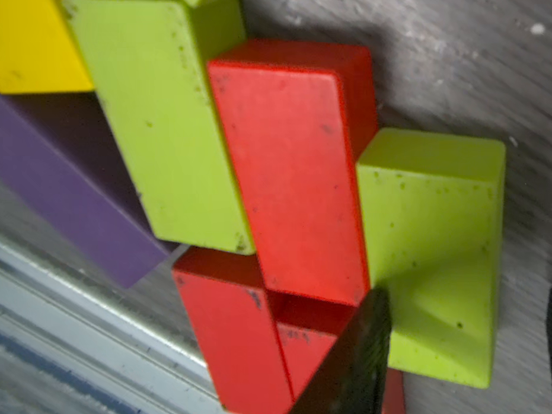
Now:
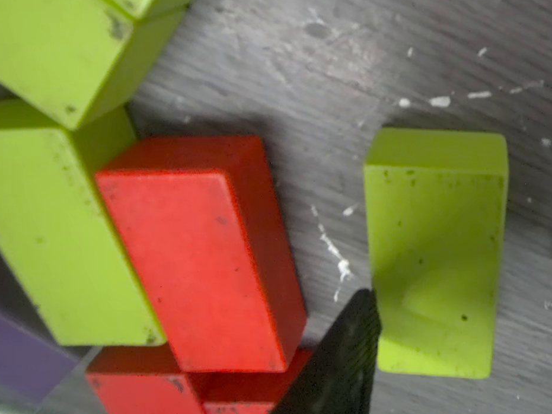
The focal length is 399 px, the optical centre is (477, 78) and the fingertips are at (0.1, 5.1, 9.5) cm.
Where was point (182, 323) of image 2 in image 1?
[272, 236]
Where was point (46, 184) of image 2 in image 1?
[161, 63]
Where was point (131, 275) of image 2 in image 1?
[230, 176]
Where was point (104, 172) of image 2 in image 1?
[216, 61]
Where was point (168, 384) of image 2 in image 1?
[246, 296]
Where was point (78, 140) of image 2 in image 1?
[195, 20]
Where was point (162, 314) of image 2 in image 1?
[254, 223]
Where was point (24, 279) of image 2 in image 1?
[131, 163]
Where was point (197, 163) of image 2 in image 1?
[309, 63]
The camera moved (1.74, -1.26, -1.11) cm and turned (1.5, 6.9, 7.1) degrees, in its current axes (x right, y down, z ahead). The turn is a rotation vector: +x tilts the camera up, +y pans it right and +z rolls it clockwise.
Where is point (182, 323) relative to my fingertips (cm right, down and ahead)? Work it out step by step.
Same point in image 1: (272, 236)
Lens distortion: small
With the camera's turn undone = (272, 236) rotated by (-1.5, -6.9, -7.1) degrees = (228, 289)
Disparity in x = 228 − 182 = 46 px
Pixels from centre = 228 − 477 = -249 px
Depth = (focal length × move right − pixels from centre × move ahead) / disparity = (399 × 1.74 − (-249) × (-1.11)) / 46 = (694.26 − 276.39) / 46 = 417.87 / 46 = 9.1 cm
Right of the camera ≈ -6.7 cm
Down from the camera ≈ 5.2 cm
From the fingertips = (right, down, depth) − fingertips = (-6.7, 5.2, 9.1) − (0.1, 5.1, 9.5) = (-6.8, 0.1, -0.4) cm
Would closing now pinch that exact spot? no
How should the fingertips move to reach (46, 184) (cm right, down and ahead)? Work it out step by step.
Same point in image 1: (161, 63)
Lens distortion: small, but non-square pixels can throw off triangulation
Depth ≈ 8.2 cm
Right of the camera ≈ -8.9 cm
Down from the camera ≈ 2.0 cm
From the fingertips = (right, down, depth) − fingertips = (-8.9, 2.0, 8.2) − (0.1, 5.1, 9.5) = (-9.0, -3.1, -1.3) cm
Would closing now pinch that exact spot? no
